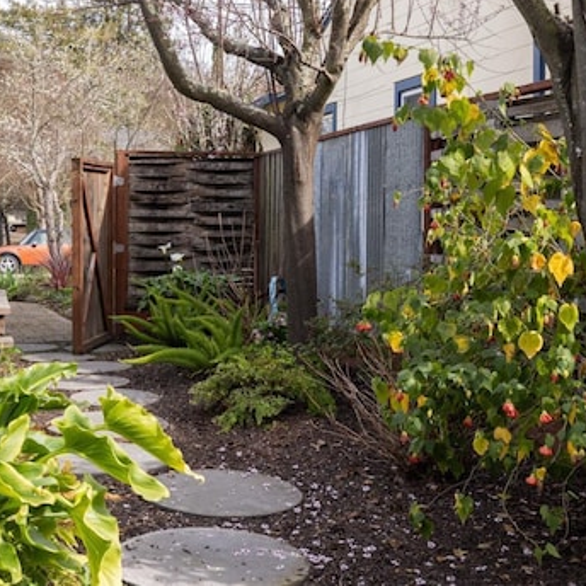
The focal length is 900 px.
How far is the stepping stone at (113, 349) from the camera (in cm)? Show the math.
Endpoints: (91, 351), (131, 351)
Actual span ~ 35.2 cm
Span in the image = 131 - 91 = 40 px
Depth = focal length * actual span / span in the image = 900 * 35.2 / 40 = 792.0 cm
